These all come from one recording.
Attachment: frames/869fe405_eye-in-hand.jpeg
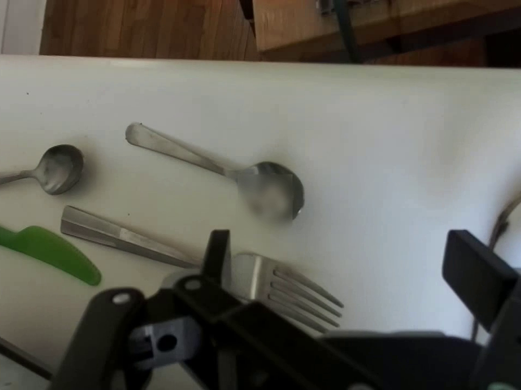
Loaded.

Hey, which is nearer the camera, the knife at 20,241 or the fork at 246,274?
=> The fork, by the look of it.
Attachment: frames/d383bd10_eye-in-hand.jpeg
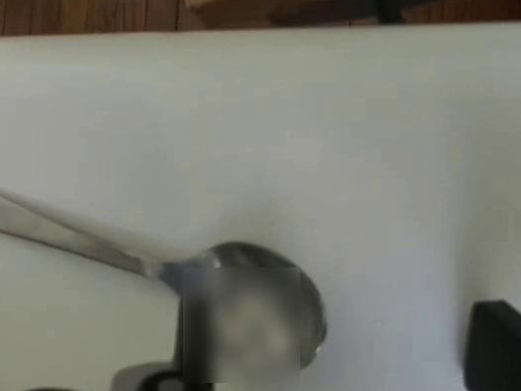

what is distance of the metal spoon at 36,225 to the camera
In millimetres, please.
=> 210 mm or so.
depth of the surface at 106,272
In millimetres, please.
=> It's about 202 mm away.
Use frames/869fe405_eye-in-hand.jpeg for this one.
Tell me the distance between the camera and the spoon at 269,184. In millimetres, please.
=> Around 211 mm.
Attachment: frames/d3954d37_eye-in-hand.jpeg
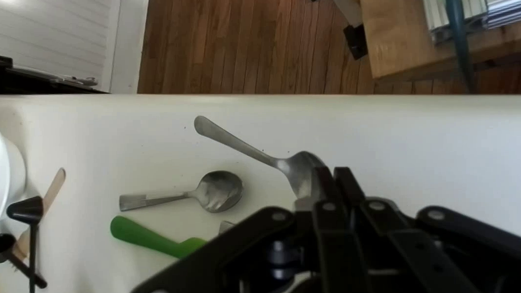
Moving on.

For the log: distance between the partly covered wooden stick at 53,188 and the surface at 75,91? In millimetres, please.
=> Straight line: 311 mm.
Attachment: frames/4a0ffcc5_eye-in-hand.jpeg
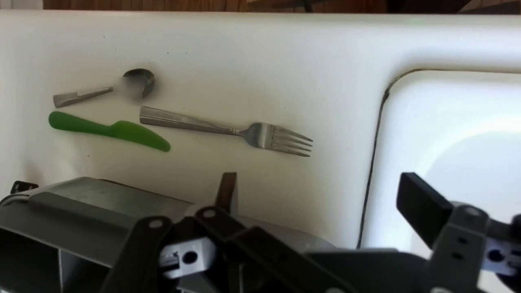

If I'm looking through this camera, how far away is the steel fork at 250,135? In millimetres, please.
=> The depth is 312 mm.
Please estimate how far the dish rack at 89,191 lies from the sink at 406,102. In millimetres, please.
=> 289 mm or so.
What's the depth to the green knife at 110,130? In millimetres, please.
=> The depth is 361 mm.
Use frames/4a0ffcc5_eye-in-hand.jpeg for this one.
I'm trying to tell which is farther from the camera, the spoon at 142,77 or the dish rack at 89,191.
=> The spoon.
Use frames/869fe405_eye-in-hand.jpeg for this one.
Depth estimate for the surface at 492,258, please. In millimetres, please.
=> Close to 130 mm.
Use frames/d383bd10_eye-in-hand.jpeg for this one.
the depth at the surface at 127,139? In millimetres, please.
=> It's about 204 mm away.
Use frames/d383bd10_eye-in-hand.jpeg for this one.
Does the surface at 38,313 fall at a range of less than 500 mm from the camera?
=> Yes.
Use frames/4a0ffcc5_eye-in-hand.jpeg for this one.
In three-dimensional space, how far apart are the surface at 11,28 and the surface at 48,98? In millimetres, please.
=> Looks like 102 mm.
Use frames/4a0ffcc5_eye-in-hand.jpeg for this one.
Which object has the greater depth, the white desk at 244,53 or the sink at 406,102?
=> My answer is the white desk.
